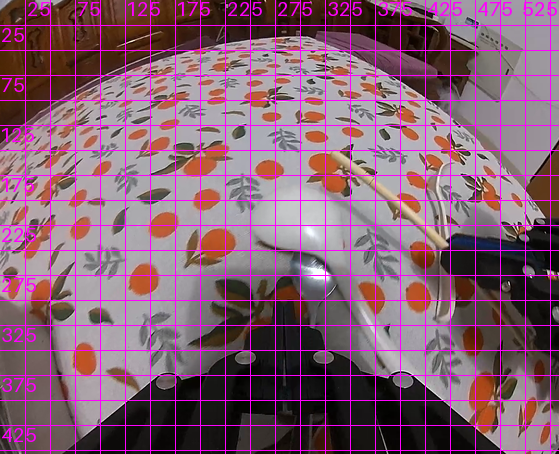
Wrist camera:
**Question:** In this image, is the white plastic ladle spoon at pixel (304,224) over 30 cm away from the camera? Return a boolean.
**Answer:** false

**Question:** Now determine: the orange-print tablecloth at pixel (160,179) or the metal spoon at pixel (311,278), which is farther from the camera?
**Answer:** orange-print tablecloth

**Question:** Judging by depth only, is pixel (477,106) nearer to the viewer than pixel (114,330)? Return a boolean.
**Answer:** false

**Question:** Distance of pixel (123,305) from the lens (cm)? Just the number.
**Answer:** 12.4

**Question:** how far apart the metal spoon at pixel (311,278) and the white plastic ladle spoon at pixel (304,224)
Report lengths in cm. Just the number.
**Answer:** 3.0

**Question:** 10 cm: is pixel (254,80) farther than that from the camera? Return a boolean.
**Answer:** true

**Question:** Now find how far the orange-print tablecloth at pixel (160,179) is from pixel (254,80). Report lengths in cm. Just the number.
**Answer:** 20.0

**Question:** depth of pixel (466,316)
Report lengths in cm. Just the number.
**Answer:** 12.5

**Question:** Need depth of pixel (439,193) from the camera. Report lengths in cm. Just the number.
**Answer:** 17.9

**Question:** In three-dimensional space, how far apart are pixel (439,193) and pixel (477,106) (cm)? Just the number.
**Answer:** 160.2

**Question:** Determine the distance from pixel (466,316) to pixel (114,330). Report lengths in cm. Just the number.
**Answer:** 21.9

